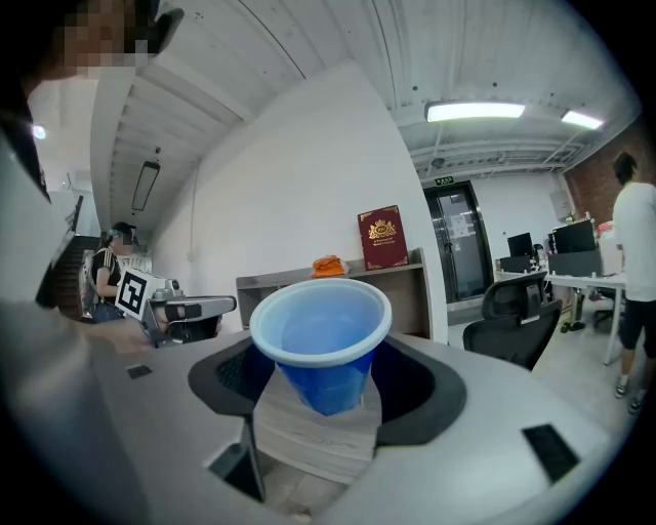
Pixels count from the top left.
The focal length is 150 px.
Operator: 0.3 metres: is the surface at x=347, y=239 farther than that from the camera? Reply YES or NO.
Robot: YES
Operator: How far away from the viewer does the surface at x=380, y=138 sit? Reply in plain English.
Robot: Along the camera's viewing axis, the surface at x=380, y=138 is 0.615 metres out.
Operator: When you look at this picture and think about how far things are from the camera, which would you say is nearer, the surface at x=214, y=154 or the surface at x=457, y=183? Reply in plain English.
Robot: Of the surface at x=214, y=154 and the surface at x=457, y=183, the camera is closer to the surface at x=214, y=154.
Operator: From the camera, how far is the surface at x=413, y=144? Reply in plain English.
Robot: The surface at x=413, y=144 has a depth from the camera of 1.678 metres.
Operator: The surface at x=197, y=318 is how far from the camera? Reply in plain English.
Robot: In camera coordinates, the surface at x=197, y=318 has a depth of 0.173 metres.
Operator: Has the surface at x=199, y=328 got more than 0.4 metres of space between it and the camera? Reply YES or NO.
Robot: NO
